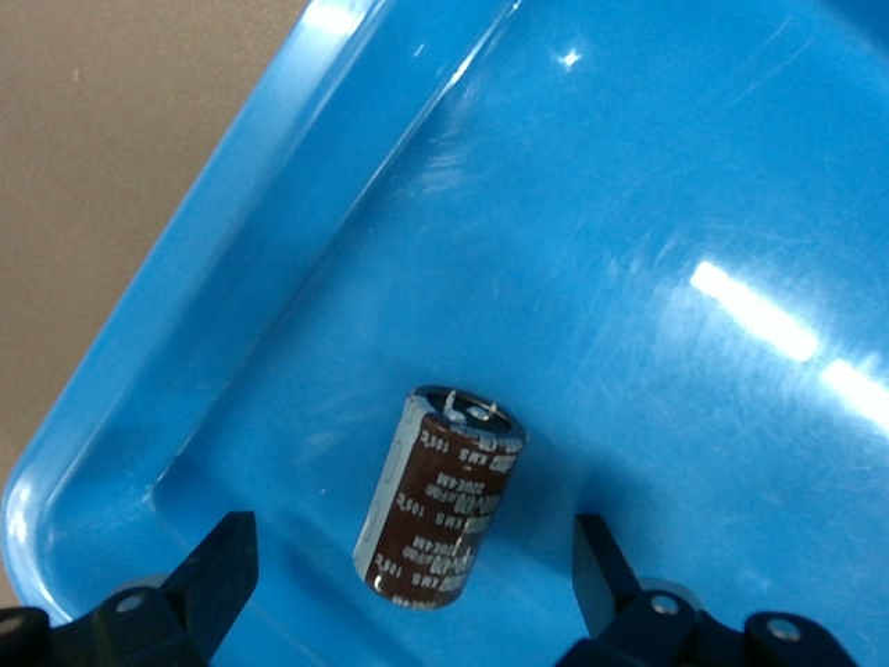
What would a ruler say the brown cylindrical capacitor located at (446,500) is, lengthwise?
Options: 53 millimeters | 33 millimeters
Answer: 53 millimeters
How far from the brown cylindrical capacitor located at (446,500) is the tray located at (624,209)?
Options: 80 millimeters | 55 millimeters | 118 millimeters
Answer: 80 millimeters
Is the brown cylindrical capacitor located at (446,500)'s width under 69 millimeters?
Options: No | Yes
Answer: Yes
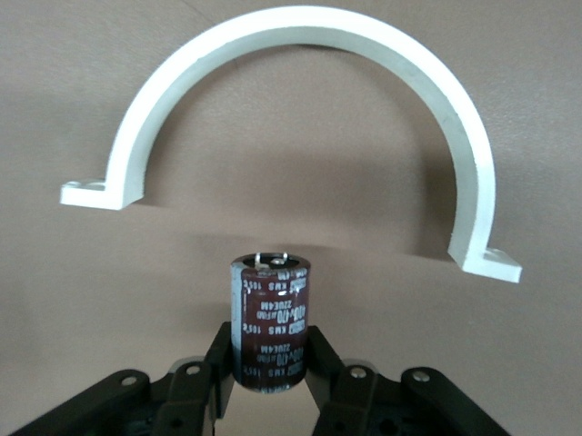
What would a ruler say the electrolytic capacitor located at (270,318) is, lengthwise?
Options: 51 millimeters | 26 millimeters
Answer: 51 millimeters
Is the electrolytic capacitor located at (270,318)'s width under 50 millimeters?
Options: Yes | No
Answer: Yes
